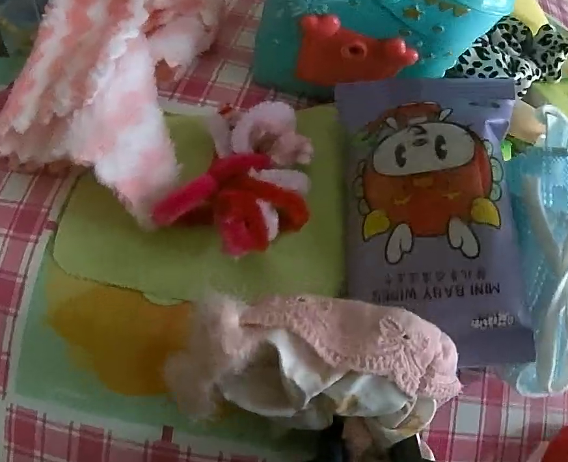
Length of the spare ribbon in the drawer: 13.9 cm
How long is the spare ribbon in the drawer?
13.9 cm
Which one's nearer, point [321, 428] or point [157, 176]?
point [321, 428]
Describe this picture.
A robot or hand-held gripper's view of a cluttered table with a checked cloth, holding a pack of wipes, fluffy fabric, fuzzy red and pink strips, a knitted item and other small things.
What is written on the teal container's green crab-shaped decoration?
The decoration is red, with no visible writing.
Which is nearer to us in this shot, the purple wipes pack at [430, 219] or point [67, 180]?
purple wipes pack at [430, 219]
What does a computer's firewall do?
Filters network traffic
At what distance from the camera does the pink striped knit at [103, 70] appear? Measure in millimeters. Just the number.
110
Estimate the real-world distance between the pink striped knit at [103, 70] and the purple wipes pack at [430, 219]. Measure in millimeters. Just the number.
110
